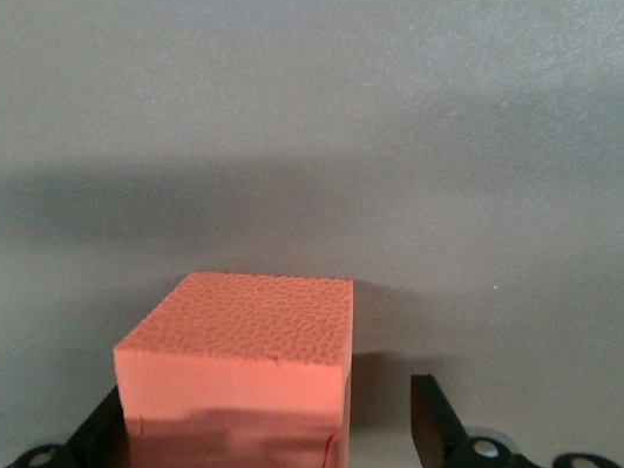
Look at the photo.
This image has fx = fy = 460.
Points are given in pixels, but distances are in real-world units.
d(pixel [454, 136], pixel [304, 435]) - 10.1 cm
camera range to the orange block seen at [241, 381] - 11.4 cm
distance camera to pixel [454, 136] - 14.7 cm
pixel [323, 416] depth value - 11.4 cm
